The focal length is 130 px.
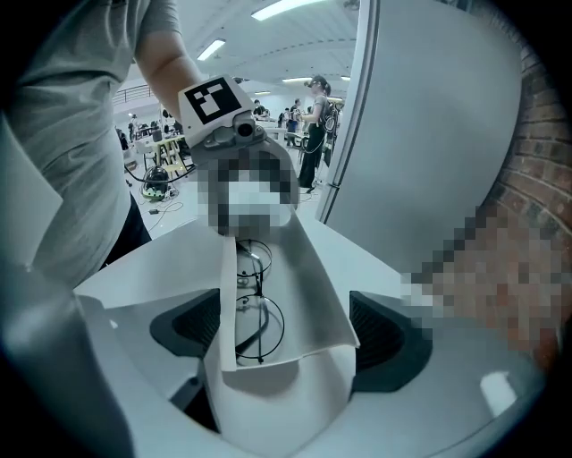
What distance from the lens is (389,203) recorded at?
411mm

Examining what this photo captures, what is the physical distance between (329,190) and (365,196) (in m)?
0.146

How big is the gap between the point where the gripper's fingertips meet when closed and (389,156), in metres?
0.502

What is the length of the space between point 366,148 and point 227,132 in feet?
1.459

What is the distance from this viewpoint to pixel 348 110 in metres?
0.338

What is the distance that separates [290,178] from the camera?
0.624ft

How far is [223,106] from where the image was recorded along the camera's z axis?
118 millimetres

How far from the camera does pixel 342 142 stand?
0.409 meters

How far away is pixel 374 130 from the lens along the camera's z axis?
12.97 inches

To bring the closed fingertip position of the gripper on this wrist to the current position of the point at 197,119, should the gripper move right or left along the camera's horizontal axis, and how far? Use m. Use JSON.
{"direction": "left", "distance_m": 0.089}

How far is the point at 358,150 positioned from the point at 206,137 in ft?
1.524

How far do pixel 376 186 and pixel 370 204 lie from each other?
7.4cm

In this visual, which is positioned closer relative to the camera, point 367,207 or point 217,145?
point 217,145

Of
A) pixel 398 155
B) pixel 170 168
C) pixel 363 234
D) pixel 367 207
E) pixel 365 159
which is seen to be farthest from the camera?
pixel 170 168

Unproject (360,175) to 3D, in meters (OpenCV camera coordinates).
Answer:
(0.278, -0.184, 0.435)

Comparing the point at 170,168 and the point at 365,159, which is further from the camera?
the point at 170,168

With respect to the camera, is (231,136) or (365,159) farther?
(365,159)

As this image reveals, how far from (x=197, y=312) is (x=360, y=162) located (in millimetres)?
547

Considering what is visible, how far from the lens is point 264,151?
0.565 ft

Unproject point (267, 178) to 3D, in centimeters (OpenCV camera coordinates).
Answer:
(-2.4, -6.8, 18.5)

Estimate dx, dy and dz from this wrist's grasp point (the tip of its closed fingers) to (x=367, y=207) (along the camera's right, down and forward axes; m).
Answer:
(0.332, -0.128, 0.365)

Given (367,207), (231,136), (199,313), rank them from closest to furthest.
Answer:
(199,313) < (231,136) < (367,207)

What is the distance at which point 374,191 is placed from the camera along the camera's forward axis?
428 millimetres

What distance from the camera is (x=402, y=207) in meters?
0.383

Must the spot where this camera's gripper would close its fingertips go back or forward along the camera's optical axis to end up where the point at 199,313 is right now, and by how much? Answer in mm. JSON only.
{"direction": "back", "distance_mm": 49}

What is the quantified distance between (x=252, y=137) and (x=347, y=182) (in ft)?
1.433

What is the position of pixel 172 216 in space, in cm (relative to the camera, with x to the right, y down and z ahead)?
(-123.8, -10.3, 123.5)
